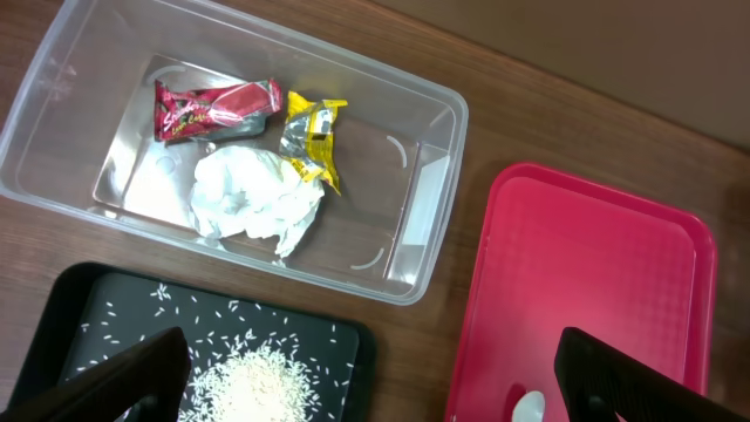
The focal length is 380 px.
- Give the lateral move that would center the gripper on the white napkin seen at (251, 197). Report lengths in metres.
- Just about 0.115m left.
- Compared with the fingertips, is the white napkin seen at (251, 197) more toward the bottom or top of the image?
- The white napkin seen at (251, 197) is nearer the top of the image than the fingertips.
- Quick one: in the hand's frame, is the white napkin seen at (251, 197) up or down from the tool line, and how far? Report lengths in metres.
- Move 0.071m down.
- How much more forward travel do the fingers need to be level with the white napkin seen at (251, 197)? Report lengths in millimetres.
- It's 251mm.
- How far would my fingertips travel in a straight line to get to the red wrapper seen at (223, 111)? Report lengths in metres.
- Something like 0.313m.
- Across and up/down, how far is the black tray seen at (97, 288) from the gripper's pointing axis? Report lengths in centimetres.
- Go 25.1cm left and 14.1cm down.
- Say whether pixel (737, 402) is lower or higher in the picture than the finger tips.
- Pixel (737, 402) is lower in the picture.
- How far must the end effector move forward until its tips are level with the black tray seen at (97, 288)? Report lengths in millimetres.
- Approximately 204mm.
